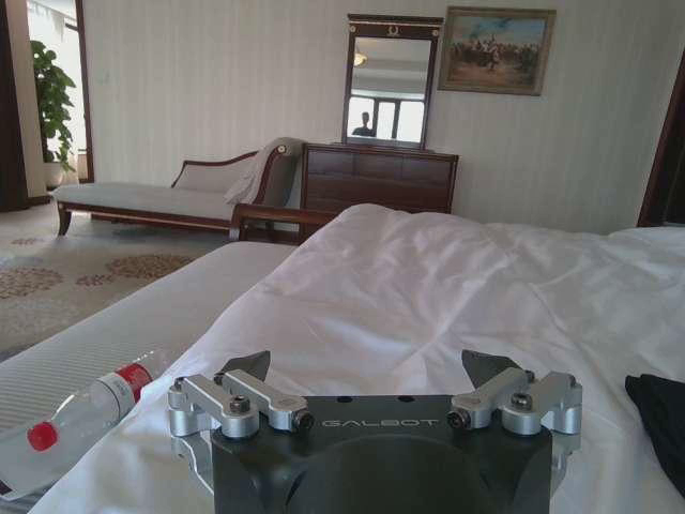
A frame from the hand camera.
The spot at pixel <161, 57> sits 3.60 m from the camera.
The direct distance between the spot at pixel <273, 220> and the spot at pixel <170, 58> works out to 2.65 m.
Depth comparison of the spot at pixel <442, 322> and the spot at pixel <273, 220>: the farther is the spot at pixel <273, 220>.
